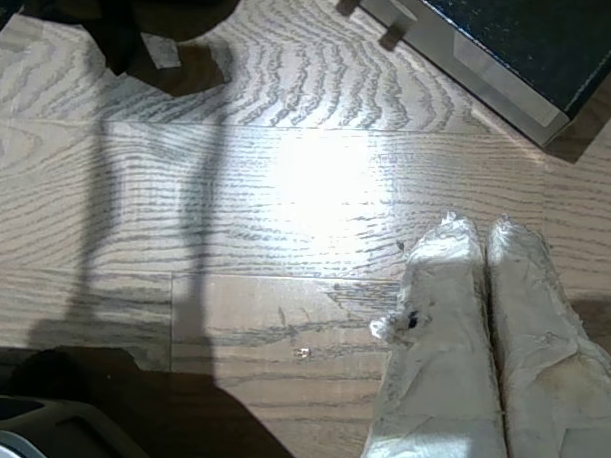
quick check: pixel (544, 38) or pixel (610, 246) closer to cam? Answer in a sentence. In the depth comparison of pixel (544, 38) and pixel (610, 246), the closer one is pixel (544, 38).
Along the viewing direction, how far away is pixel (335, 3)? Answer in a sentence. The photo places pixel (335, 3) at a depth of 58.8 centimeters.
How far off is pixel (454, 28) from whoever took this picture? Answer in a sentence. Pixel (454, 28) sits 42.6 centimeters from the camera.
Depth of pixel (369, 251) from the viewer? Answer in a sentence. Along the camera's viewing axis, pixel (369, 251) is 57.3 centimeters out.
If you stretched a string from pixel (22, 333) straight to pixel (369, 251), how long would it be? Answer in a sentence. The straight-line distance between pixel (22, 333) and pixel (369, 251) is 32.5 centimeters.
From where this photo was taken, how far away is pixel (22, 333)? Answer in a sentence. From the lens, pixel (22, 333) is about 63.3 centimeters away.
